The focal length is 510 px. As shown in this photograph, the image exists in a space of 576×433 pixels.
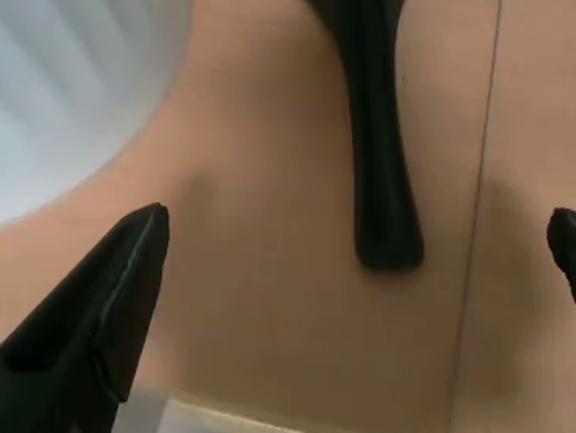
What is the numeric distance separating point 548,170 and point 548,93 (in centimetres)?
3.8

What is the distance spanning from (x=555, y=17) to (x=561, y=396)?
0.166m

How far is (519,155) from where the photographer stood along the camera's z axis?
19.2cm

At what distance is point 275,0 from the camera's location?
22.5cm

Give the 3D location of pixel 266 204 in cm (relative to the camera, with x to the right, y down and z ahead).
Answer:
(-0.8, -0.4, 18.7)

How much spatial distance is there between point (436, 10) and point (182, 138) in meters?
0.125

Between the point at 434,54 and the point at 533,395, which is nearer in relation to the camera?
the point at 533,395

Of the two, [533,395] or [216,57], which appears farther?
[216,57]

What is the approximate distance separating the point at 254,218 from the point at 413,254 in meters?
0.058

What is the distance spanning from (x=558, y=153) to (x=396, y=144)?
6.7cm

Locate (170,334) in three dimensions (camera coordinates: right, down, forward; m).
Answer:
(-0.039, 0.039, 0.170)

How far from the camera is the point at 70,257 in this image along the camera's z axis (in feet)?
0.599

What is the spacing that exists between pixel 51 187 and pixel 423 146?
0.452 ft

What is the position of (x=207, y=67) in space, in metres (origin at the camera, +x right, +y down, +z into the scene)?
(-0.032, -0.060, 0.212)

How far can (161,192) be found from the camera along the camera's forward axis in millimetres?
191

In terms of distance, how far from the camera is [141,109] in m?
0.201

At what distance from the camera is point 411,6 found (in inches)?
8.83

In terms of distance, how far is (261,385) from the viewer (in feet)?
0.536

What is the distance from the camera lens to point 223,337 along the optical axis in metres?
0.170

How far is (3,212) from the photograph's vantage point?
185mm
